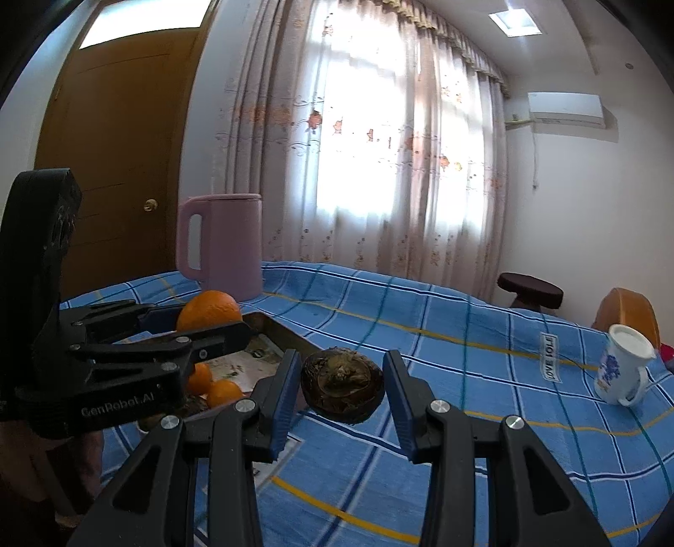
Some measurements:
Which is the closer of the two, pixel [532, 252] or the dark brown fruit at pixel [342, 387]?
The dark brown fruit at pixel [342, 387] is closest.
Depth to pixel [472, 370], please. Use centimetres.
Somewhere near 30.6 cm.
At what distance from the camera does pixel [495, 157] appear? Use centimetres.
179.3 cm or so.
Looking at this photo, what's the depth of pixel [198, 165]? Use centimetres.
About 87.1 cm from the camera.
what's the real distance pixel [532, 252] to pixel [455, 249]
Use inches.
It comes to 35.8 in.
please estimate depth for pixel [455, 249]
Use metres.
The depth is 1.844 m.
